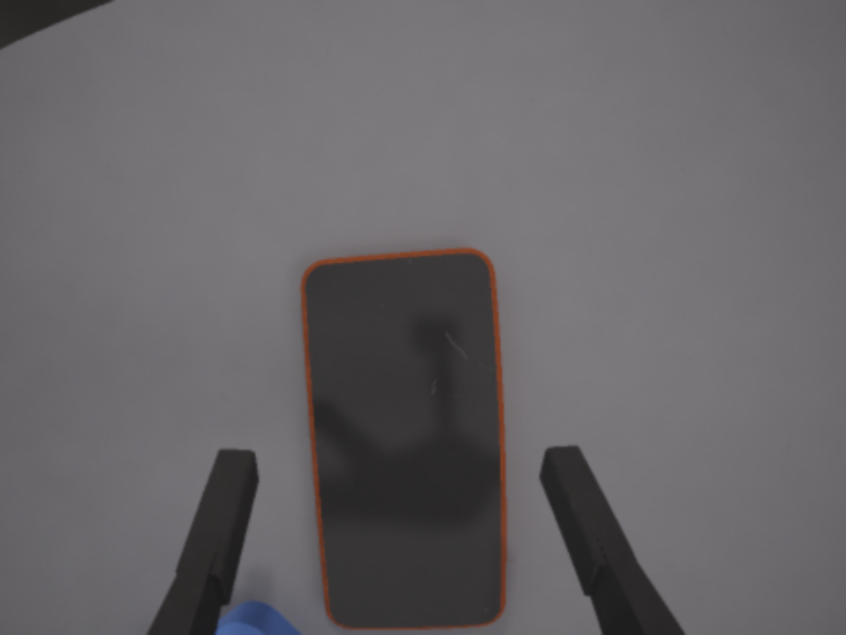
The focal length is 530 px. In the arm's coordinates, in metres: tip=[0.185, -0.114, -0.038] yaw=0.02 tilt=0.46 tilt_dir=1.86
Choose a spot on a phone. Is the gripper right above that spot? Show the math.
Phone: pixel (408, 438)
Where the gripper would land: (409, 436)
Error right in the picture ≈ -0.001 m
Error up in the picture ≈ -0.001 m
Picture right, in the arm's axes = (cos(yaw), sin(yaw)) = (cos(0.02), sin(0.02)) = (1.000, 0.020)
Picture up, in the arm's axes = (-sin(yaw), cos(yaw)) = (-0.020, 1.000)
Move = error right × picture right + error up × picture up = -0.001 × (1.000, 0.020) + (-0.001) × (-0.020, 1.000) = (-0.001, -0.001) m
New position = tip + move = (0.185, -0.114) + (-0.001, -0.001) = (0.184, -0.115) m
Distance to move = √((-0.001)² + (-0.001)²) = 0.001 m
Lined up (within 0.02 m)? 0.001 < 0.02, so yes
